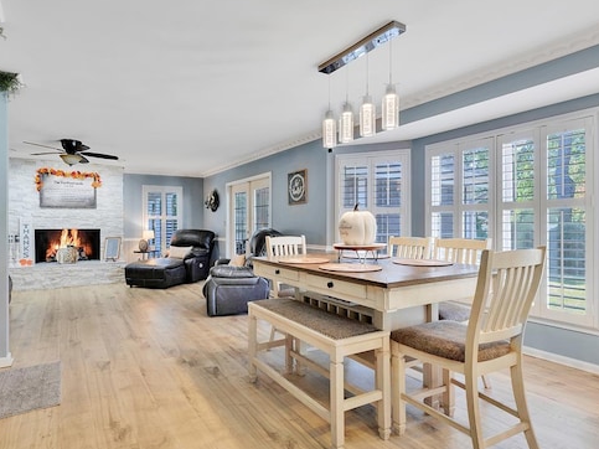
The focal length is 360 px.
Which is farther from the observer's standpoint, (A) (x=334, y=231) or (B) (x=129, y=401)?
(A) (x=334, y=231)

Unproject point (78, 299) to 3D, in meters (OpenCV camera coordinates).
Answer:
(-3.44, 1.17, 5.29)

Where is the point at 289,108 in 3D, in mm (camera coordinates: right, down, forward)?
(-122, -1267, 3946)

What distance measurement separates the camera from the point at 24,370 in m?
2.66

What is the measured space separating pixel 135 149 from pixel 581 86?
18.5ft

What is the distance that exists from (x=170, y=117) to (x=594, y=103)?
3973 millimetres

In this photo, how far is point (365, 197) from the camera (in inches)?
190

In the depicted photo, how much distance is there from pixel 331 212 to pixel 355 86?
196 centimetres

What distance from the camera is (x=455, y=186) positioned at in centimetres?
407

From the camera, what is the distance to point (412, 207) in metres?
4.55

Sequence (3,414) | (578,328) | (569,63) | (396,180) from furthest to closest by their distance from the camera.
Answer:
1. (396,180)
2. (578,328)
3. (569,63)
4. (3,414)

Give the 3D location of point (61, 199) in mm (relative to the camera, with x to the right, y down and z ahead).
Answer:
(-4661, -495, 6641)

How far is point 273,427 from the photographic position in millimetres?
2029

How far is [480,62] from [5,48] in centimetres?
348

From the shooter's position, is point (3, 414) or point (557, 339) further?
point (557, 339)

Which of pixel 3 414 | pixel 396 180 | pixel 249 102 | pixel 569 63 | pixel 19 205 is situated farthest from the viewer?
pixel 19 205

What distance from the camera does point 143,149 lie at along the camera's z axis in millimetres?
5774

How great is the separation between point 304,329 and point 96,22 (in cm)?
223

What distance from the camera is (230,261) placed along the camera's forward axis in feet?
19.6

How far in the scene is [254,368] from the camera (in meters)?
2.61

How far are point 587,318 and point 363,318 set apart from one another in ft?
6.74

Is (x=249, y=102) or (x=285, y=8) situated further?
(x=249, y=102)

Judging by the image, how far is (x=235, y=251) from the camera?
752 centimetres
